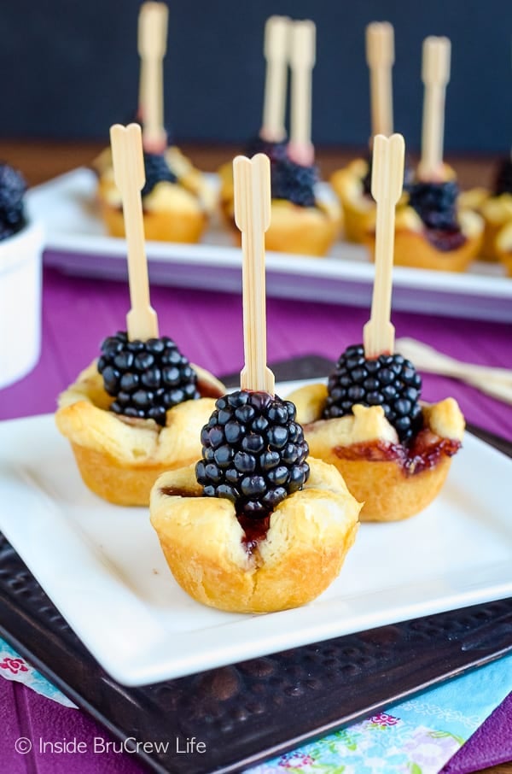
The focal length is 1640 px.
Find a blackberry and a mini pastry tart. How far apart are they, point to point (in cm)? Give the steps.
Blackberry: at (252, 453), depth ≈ 37.4 cm
Mini pastry tart: at (254, 544), depth ≈ 37.4 cm
Difference across the image ≈ 2.1 cm
Depth difference = 37.4 - 37.4 = 0.0 cm
Distance = √(difference across the image² + depth difference²) = √(2.1² + 0.0²) = 2.1 cm
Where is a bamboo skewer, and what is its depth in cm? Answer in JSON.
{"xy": [253, 266], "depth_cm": 37.3}
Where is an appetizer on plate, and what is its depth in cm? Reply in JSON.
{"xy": [253, 472], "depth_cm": 37.5}
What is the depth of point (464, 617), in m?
0.378
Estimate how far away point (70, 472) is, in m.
0.443
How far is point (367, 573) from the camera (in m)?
0.395
